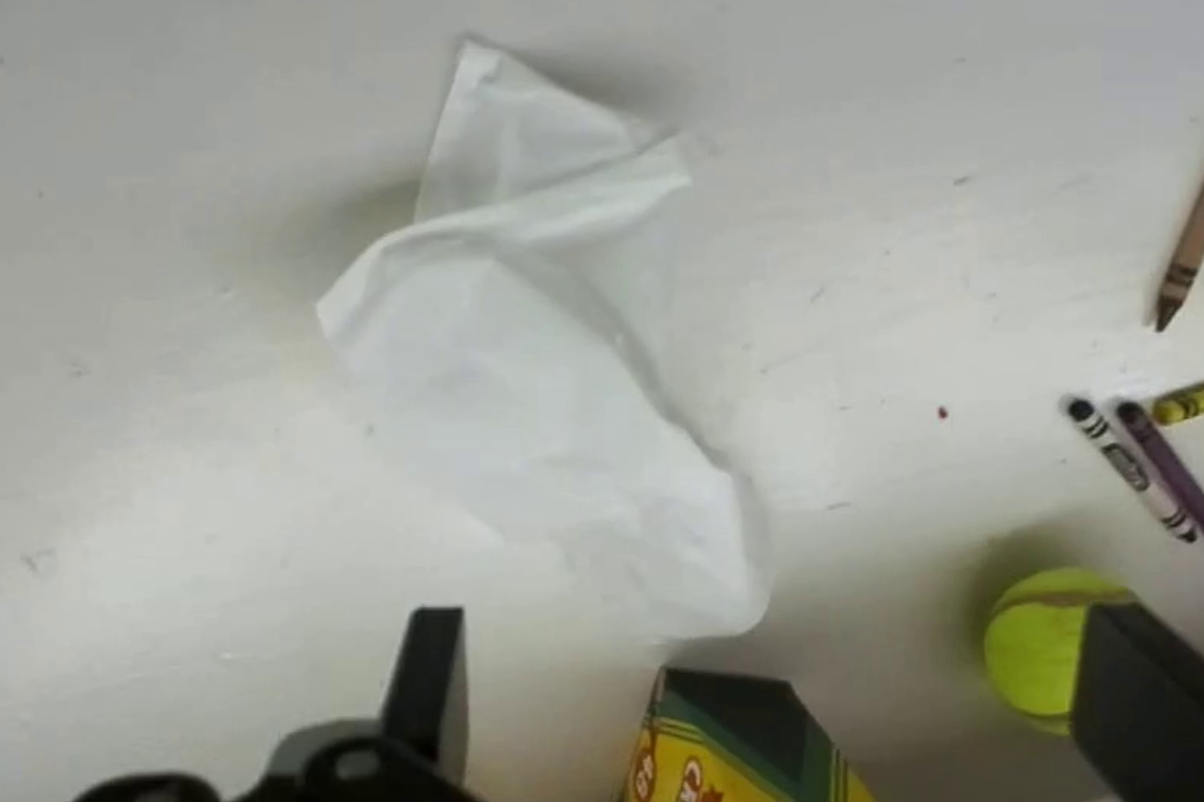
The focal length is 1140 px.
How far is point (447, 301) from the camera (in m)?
0.331
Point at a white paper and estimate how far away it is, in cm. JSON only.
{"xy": [482, 310], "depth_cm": 33.2}
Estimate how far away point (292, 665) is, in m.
0.400
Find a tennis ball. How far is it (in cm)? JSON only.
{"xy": [1042, 606], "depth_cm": 41.6}
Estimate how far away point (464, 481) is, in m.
0.361
